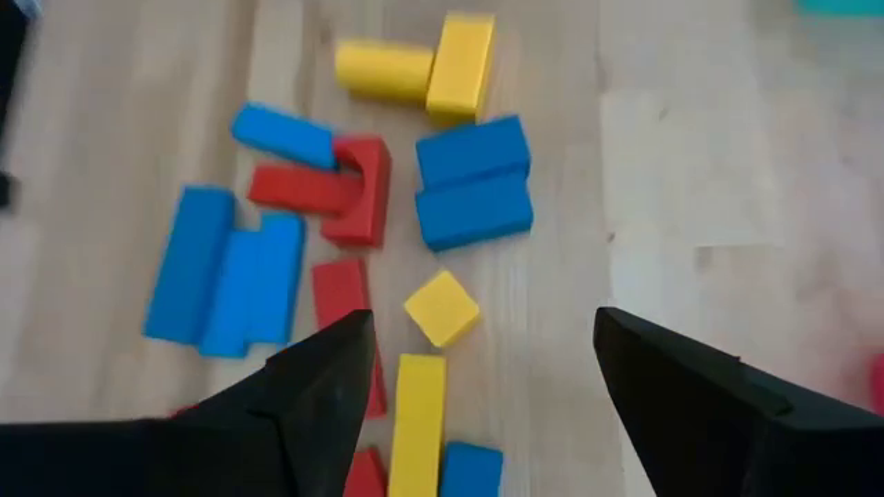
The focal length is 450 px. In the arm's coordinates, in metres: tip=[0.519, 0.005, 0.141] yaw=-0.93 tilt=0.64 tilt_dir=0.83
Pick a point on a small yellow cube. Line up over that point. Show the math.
Small yellow cube: at (442, 307)
Going straight down, the gripper lands at: (498, 353)
Gap right in the image ≈ -0.027 m
Gap up in the image ≈ 0.022 m
Image right, in the arm's axes = (cos(yaw), sin(yaw)) = (cos(-0.93), sin(-0.93)) = (0.598, -0.802)
Image up, in the arm's axes = (-sin(yaw), cos(yaw)) = (0.802, 0.598)
Move = gap right × image right + gap up × image up = -0.027 × (0.598, -0.802) + 0.022 × (0.802, 0.598) = (0.001, 0.035) m
Target = tip + move = (0.519, 0.005) + (0.001, 0.035) = (0.520, 0.040) m
Distance to move = √(0.001² + 0.035²) = 0.035 m
Lined up already (within 0.02 m)? 0.035 ≥ 0.02, so no
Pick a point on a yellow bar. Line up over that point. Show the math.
Yellow bar: at (417, 403)
Going straight down, the gripper lands at: (498, 353)
Gap right in the image ≈ -0.043 m
Gap up in the image ≈ -0.027 m
Image right, in the arm's axes = (cos(yaw), sin(yaw)) = (cos(-0.93), sin(-0.93)) = (0.598, -0.802)
Image up, in the arm's axes = (-sin(yaw), cos(yaw)) = (0.802, 0.598)
Move = gap right × image right + gap up × image up = -0.043 × (0.598, -0.802) + (-0.027) × (0.802, 0.598) = (-0.047, 0.018) m
Target = tip + move = (0.519, 0.005) + (-0.047, 0.018) = (0.472, 0.023) m
Distance to move = √((-0.047)² + 0.018²) = 0.050 m
Lined up already (within 0.02 m)? 0.050 ≥ 0.02, so no
